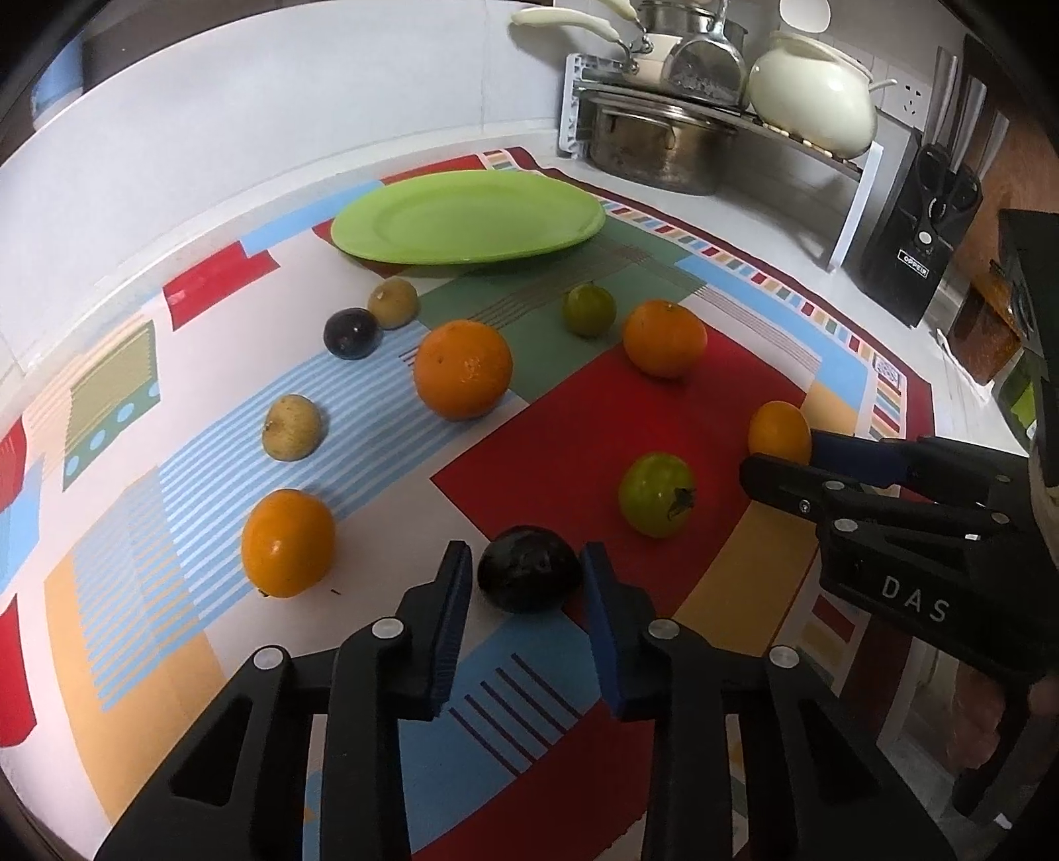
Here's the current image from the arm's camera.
depth check: the green tomato at <657, 494> vs the small green fruit at <588, 308>, which is farther
Reply in plain English. Answer: The small green fruit.
How much distance separates the camera from the dark plum at <530, 578>? [inches] Reply in plain English. Answer: Roughly 4.4 in from the viewpoint.
How much is the distance from the colourful mat at <583, 438> to the small green fruit at <588, 308>? [inches] Reply in plain English. Answer: Looks like 2.8 in.
How much jaw opening does the dark plum at <530, 578> require? [inches] Reply in plain English. Answer: Just about 1.1 in.
Please report the distance between the lens and the green plate at <467, 216>. [inches] Reply in plain English. Answer: 11.9 in or so.
